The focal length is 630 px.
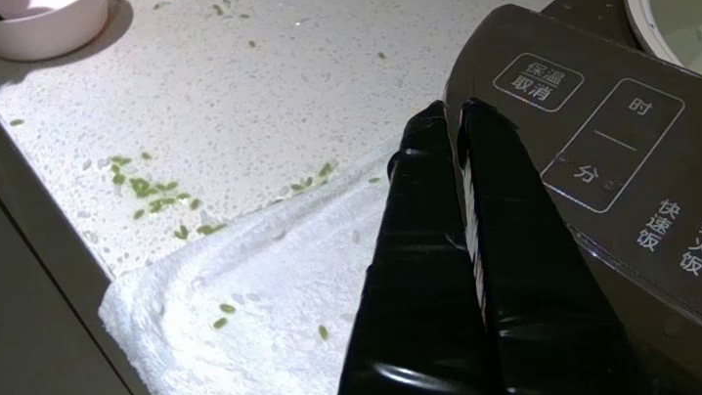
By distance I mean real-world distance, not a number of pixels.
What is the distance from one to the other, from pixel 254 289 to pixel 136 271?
71 millimetres

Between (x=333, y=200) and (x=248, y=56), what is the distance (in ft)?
0.590

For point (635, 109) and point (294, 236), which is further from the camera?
point (294, 236)

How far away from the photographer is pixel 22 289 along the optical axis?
2.340ft

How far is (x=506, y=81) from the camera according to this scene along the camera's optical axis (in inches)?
7.24

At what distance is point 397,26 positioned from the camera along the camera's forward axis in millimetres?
537

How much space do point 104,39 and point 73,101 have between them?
78mm

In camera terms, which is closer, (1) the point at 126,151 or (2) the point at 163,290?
(2) the point at 163,290

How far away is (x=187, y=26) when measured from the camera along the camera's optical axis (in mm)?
549

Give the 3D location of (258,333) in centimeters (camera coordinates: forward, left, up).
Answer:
(34.4, 4.7, -7.1)

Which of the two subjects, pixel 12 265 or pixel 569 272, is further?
pixel 12 265

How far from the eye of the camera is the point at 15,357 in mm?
763

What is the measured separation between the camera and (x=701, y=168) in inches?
6.11

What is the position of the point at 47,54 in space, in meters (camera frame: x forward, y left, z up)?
(0.517, 0.236, 0.113)

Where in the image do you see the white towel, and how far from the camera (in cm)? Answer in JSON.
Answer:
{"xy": [254, 323], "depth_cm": 34.9}

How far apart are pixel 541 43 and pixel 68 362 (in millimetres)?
788

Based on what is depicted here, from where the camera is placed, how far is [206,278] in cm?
37.1

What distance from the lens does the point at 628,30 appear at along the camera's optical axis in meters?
0.252
